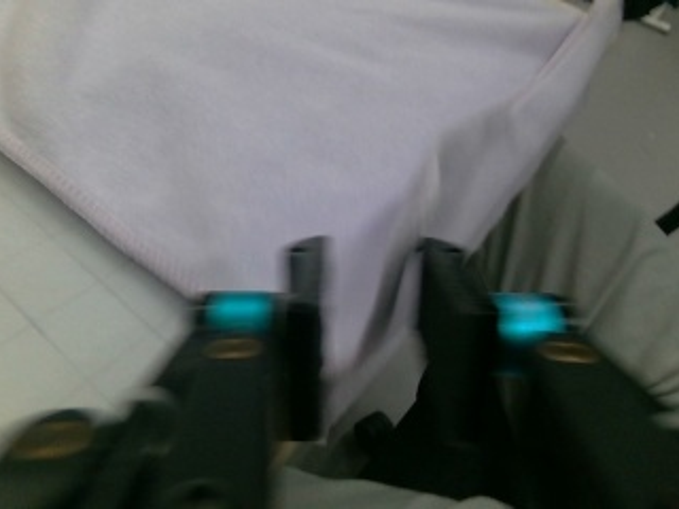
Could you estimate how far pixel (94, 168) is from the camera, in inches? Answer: 5.8 in
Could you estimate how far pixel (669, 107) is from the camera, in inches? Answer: 73.8 in
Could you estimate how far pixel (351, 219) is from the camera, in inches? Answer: 5.7 in
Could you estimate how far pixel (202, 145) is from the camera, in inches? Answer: 6.3 in
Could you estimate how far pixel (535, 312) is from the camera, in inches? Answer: 2.9 in
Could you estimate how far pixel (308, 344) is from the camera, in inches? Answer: 3.0 in
